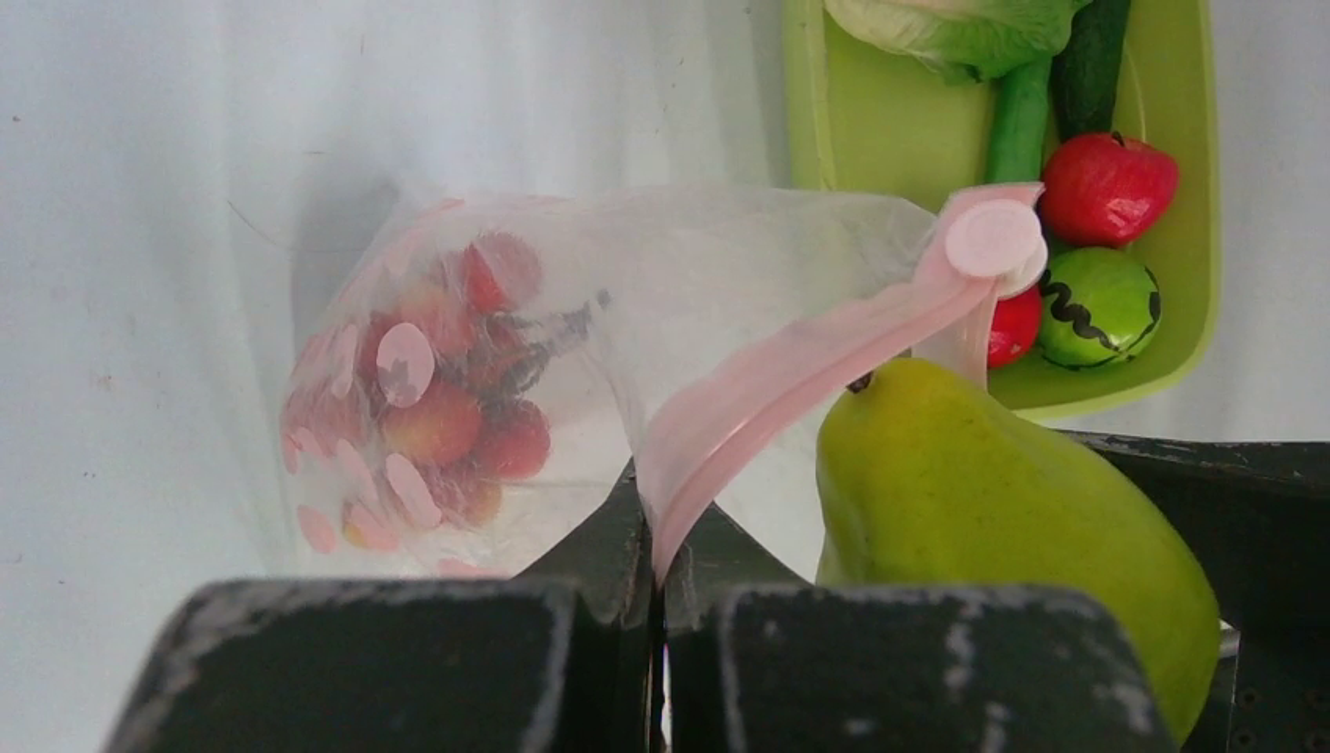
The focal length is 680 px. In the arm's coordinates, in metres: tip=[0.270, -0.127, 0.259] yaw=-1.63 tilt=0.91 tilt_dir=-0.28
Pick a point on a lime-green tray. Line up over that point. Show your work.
Lime-green tray: pixel (888, 129)
Where the gripper would land: (557, 419)
Gap right in the image ≈ 0.222 m
Gap up in the image ≈ 0.187 m
Image right, in the arm's axes = (cos(yaw), sin(yaw)) = (cos(-1.63), sin(-1.63)) = (-0.059, -0.998)
Image up, in the arm's axes = (-sin(yaw), cos(yaw)) = (0.998, -0.059)
Move = gap right · image right + gap up · image up = 0.222 · (-0.059, -0.998) + 0.187 · (0.998, -0.059) = (0.174, -0.233) m
Goal = tip + move = (0.270, -0.127) + (0.174, -0.233) = (0.444, -0.360) m
Distance to move = √(0.174² + (-0.233)²) = 0.291 m
Lined up already (within 0.02 m)? 0.291 ≥ 0.02, so no
